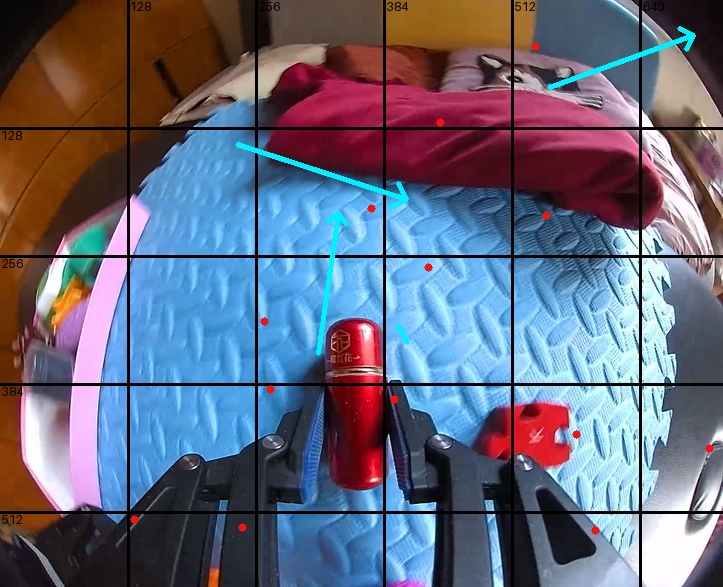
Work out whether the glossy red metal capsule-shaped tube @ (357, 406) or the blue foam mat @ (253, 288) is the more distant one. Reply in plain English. From the camera's viewpoint, the farther of the glossy red metal capsule-shaped tube @ (357, 406) and the blue foam mat @ (253, 288) is the blue foam mat.
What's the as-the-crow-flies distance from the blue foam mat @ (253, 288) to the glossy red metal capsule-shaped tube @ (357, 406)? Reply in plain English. Measured point to point, the blue foam mat @ (253, 288) and the glossy red metal capsule-shaped tube @ (357, 406) are 9.7 cm apart.
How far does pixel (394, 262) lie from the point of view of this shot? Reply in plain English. Relative to the camera, pixel (394, 262) sits at a depth of 15.3 cm.
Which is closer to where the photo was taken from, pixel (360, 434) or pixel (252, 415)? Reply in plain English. From the camera's viewpoint, the closer of pixel (360, 434) and pixel (252, 415) is pixel (360, 434).
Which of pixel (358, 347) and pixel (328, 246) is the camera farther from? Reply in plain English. Of pixel (358, 347) and pixel (328, 246), the one farther from the camera is pixel (328, 246).
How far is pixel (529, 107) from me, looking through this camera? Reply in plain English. Pixel (529, 107) has a depth from the camera of 13.7 cm.
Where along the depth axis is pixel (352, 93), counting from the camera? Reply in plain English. Relative to the camera, pixel (352, 93) sits at a depth of 17.8 cm.
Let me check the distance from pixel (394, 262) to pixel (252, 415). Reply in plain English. Pixel (252, 415) lies at a distance from pixel (394, 262) of about 11.4 cm.
